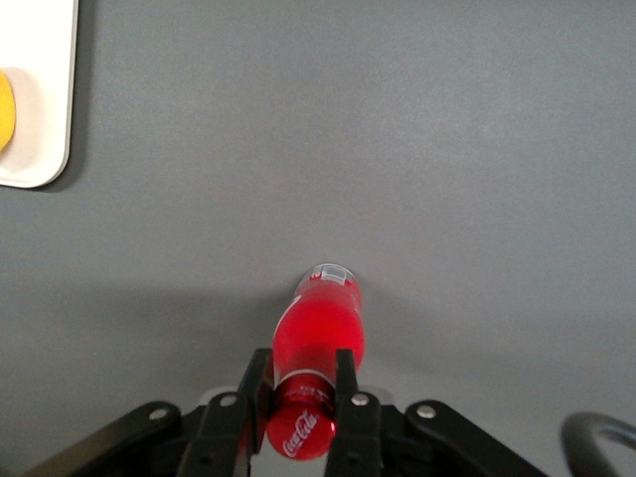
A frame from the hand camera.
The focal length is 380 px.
(1) The point at (256, 136) to the point at (258, 108), how far, in mm? A rough figure will do. Just the number.
Solution: 22
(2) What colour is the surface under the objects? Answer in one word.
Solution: Grey
(3) The point at (459, 293) and the coke bottle at (318, 334): which of them is farther from the lens?
Solution: point at (459, 293)
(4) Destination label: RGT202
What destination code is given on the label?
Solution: The destination code is RGT202.
(5) need distance the point at (153, 63) to the coke bottle at (318, 334)
[mm] A rough figure will do. Just the number.
Solution: 260
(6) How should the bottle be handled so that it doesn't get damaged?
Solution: Keep a firm but gentle grip on its sides, so it neither slips nor gets crushed.
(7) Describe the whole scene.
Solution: A black gripper at the bottom of the view has its two fingers on either side of a red Coca-Cola bottle, above a plain grey surface. In the top left corner, part of a white tray can be seen with something yellow on it. A dark curved cable or tube shows at the lower right.
